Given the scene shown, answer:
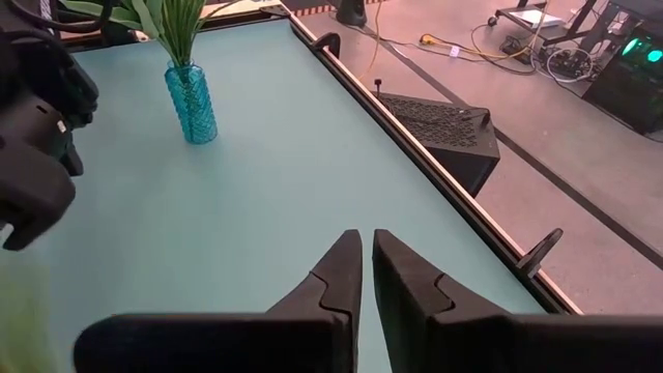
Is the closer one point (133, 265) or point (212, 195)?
point (133, 265)

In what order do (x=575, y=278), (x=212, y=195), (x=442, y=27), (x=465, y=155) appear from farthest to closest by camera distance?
(x=442, y=27) > (x=575, y=278) > (x=465, y=155) > (x=212, y=195)

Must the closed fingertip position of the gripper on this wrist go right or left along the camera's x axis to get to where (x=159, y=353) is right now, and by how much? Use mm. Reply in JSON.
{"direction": "left", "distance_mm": 29}

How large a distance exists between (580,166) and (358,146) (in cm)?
190.2

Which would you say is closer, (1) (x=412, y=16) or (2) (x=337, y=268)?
(2) (x=337, y=268)

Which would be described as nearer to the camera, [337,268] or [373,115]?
[337,268]

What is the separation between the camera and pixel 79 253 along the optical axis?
0.41 m

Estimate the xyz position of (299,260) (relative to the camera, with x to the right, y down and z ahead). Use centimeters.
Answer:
(-4.9, 9.4, 43.8)

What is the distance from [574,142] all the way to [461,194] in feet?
6.57

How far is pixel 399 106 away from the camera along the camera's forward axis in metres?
1.10

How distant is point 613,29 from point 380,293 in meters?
3.22

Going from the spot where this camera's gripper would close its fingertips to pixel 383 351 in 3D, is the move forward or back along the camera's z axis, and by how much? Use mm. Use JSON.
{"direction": "forward", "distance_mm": 263}

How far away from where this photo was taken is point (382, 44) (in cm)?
255.7

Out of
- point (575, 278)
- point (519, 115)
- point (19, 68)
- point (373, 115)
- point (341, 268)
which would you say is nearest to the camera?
point (341, 268)

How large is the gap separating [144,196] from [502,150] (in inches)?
75.59

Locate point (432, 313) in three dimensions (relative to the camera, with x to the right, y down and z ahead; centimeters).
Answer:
(1.6, 2.2, 5.8)

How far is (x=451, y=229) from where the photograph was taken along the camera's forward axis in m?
0.49

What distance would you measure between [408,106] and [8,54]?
102.1 cm

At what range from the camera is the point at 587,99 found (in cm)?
239.4

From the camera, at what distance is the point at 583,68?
2509 mm

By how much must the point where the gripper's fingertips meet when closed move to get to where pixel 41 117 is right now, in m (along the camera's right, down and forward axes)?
(-0.196, -0.063, 0.099)

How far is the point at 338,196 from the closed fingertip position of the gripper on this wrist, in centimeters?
40.3

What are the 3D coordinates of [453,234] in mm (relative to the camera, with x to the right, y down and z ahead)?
(167, 67, 485)

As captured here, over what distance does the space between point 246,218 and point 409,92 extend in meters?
1.94

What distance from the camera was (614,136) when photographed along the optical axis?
212.1 cm

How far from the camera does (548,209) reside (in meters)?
1.68

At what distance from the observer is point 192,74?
473mm
